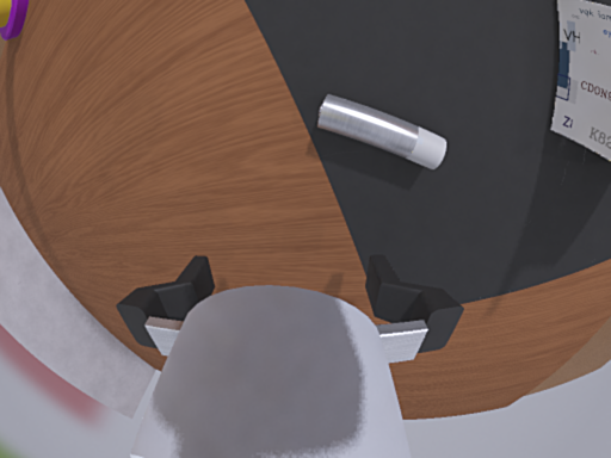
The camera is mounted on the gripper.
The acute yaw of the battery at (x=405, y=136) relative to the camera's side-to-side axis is 14°.
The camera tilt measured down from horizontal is 50°.
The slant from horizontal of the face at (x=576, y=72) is 57°.
